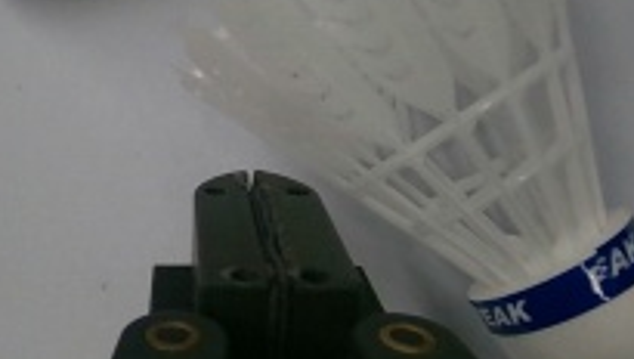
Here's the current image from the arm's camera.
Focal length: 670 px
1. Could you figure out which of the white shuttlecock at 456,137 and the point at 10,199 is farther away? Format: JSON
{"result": "point at 10,199"}
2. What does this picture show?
It shows a dark gripper beside a white shuttlecock with a blue band, on a pale surface.
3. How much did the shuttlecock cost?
The photo can't tell its price.
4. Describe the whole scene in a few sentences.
A white shuttlecock with a blue band around its base lies on a plain, pale surface, with its skirt pointing toward the upper left. The dark jaws of a gripper come in from the bottom of the view, next to the shuttlecock. Part of a dark, blurry shape is also visible at the top left edge.
